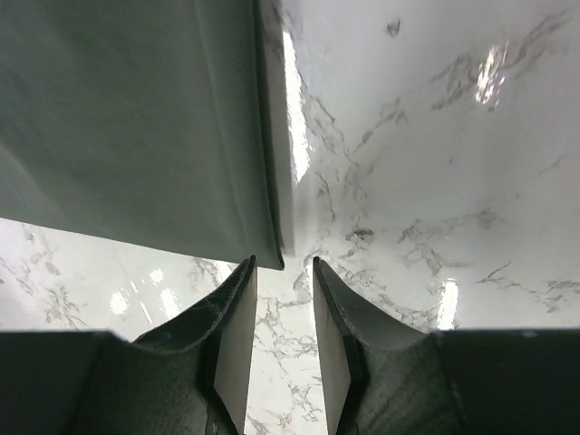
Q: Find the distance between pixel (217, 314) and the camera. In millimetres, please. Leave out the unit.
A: 89
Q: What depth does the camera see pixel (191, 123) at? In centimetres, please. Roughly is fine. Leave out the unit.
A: 15
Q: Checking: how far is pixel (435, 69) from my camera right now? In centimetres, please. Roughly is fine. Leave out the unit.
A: 11
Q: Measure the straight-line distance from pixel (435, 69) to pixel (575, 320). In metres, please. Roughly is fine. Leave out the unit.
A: 0.12
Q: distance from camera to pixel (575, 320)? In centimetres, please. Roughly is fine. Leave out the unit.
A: 14
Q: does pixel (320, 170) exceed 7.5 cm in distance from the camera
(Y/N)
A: Y
